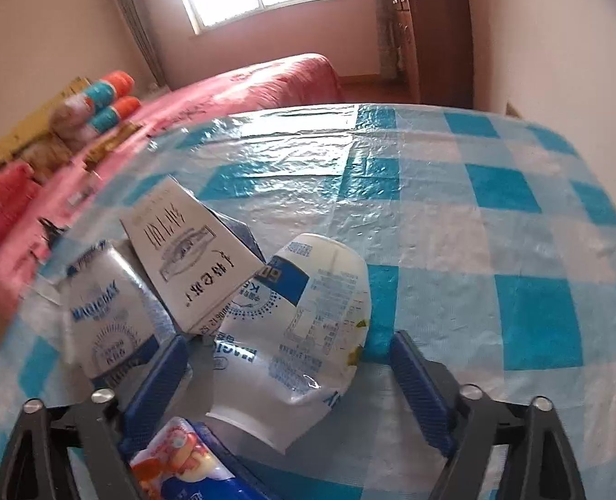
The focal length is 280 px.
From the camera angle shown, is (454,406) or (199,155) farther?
(199,155)

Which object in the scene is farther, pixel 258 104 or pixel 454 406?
pixel 258 104

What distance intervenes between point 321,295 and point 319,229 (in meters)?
0.073

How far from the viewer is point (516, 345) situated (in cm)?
10.4

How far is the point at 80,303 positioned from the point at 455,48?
1591 mm

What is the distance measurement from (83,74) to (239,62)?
5.098 feet

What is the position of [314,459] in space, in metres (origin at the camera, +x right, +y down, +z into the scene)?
(0.004, 0.085, 0.092)

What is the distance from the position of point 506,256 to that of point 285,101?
0.925m

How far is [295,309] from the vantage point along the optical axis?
0.357 ft

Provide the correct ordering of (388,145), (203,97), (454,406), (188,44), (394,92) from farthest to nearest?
(188,44), (394,92), (203,97), (388,145), (454,406)

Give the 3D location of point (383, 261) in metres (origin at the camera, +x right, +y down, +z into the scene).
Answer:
(0.042, 0.006, 0.153)

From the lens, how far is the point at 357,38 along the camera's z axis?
187.3 cm

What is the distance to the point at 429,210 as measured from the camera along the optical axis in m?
0.173

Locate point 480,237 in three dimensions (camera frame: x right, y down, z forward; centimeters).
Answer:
(10.6, -0.8, 15.0)

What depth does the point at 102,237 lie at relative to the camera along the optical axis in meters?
0.232

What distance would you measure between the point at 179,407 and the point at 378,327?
0.348ft

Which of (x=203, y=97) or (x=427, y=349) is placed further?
(x=203, y=97)

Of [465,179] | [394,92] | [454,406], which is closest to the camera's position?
[454,406]

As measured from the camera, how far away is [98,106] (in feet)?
4.525

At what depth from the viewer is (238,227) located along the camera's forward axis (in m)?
0.160

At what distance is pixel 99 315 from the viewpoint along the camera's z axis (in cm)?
10.8

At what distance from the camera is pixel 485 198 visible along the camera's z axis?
0.170 meters
